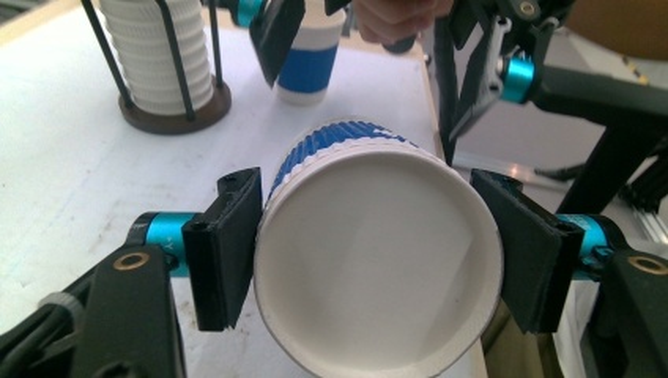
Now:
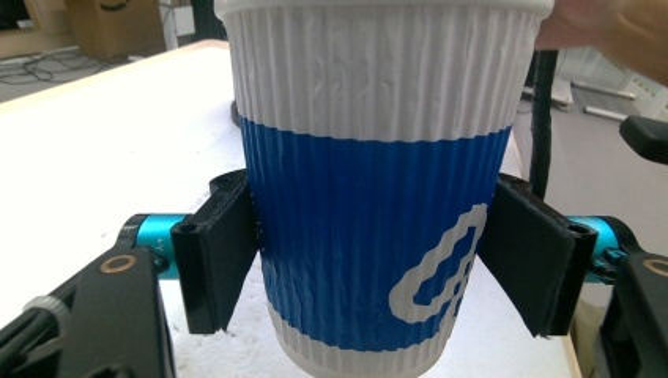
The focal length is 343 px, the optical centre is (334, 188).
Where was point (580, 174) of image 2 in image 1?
hidden
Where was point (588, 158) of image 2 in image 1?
hidden
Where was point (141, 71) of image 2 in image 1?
out of view
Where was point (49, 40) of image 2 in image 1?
out of view
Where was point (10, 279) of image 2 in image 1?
out of view
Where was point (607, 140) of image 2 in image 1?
hidden
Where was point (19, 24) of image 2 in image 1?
out of view
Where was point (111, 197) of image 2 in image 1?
out of view
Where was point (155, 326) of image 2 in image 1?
on the gripper
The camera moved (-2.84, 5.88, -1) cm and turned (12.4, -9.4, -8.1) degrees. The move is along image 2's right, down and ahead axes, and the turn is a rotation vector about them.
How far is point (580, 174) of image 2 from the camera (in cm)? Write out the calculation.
In image 1: hidden, so can't triangulate
Estimated depth ~ 164.9 cm
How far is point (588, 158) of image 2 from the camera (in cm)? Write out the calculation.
In image 1: hidden, so can't triangulate
Estimated depth ~ 180.6 cm
